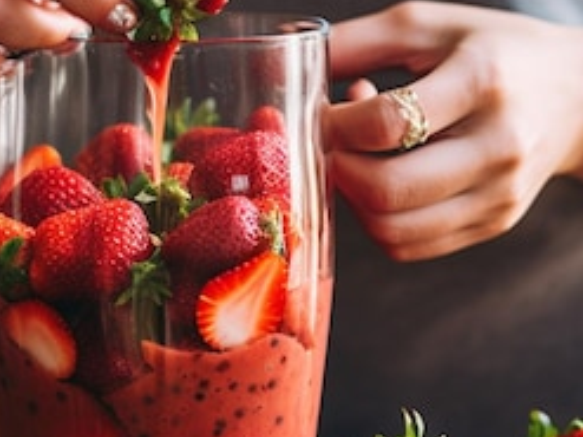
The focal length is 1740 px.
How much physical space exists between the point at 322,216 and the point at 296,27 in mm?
90

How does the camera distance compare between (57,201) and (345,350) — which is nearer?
(57,201)

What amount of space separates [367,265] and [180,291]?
1.77 ft

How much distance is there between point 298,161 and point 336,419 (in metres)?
0.50

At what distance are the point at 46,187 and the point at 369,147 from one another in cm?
19

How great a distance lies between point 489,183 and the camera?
0.97 meters

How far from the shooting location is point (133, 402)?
2.38 feet

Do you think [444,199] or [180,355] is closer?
[180,355]

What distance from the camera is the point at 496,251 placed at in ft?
4.08

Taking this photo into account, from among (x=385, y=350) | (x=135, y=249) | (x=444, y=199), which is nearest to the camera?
(x=135, y=249)

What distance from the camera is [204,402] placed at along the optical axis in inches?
28.9

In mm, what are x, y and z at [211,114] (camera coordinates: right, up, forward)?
(-36, 46, 775)

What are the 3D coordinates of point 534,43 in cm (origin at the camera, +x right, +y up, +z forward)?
(13, 10, 99)

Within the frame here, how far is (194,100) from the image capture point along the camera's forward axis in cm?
78

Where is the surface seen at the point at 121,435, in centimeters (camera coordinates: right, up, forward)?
(-7, -9, 73)

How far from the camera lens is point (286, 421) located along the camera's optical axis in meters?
0.77

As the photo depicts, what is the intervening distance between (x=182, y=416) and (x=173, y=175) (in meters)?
0.10

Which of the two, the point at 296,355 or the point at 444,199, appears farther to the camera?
the point at 444,199

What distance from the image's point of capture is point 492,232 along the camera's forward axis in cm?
100

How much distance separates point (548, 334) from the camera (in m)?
1.25

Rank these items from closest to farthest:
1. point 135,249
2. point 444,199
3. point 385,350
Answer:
point 135,249 < point 444,199 < point 385,350

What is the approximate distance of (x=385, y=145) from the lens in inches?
34.3

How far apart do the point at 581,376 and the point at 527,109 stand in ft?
1.18
